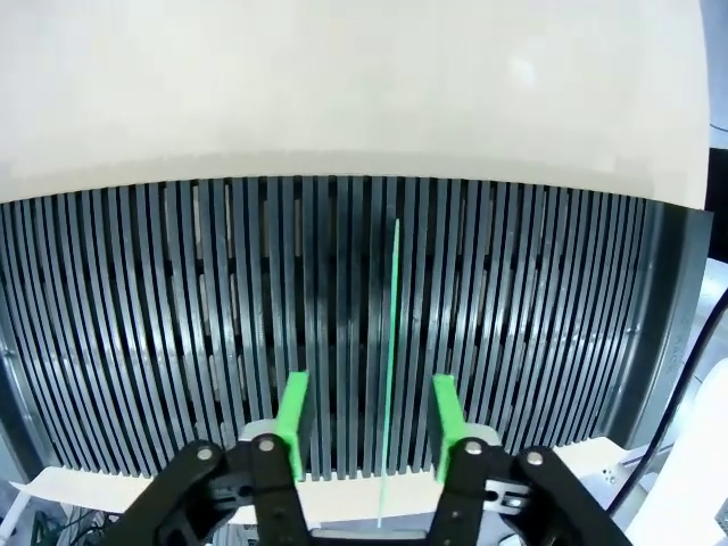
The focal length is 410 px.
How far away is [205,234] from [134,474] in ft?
0.547

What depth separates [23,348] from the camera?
17.6cm

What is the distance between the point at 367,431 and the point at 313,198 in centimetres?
13.3

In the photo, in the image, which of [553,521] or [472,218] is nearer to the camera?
[553,521]

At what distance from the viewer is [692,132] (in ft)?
0.721

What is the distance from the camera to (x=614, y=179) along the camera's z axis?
0.223m

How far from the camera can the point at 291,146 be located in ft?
0.632

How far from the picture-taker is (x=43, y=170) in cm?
17.2

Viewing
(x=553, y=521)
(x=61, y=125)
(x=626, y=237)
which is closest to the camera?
(x=553, y=521)

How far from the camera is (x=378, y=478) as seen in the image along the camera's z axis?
0.260 metres

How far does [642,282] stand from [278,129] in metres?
0.238

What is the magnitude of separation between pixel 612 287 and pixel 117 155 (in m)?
0.293

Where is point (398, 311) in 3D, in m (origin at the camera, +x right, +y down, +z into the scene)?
(0.017, 0.013, 0.201)

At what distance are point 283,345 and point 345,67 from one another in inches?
5.64

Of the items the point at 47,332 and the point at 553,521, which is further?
the point at 47,332

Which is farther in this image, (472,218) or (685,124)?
(685,124)

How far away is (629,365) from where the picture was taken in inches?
9.39

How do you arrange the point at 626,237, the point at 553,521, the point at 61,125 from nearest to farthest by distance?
1. the point at 553,521
2. the point at 61,125
3. the point at 626,237

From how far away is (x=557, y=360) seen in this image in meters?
0.228

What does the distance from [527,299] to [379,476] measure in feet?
0.459

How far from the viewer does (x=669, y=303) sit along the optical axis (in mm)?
209

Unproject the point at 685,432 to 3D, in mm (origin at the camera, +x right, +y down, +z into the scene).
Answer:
(372, 172, 342)

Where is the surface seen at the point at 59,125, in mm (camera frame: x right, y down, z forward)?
(-167, -87, 167)
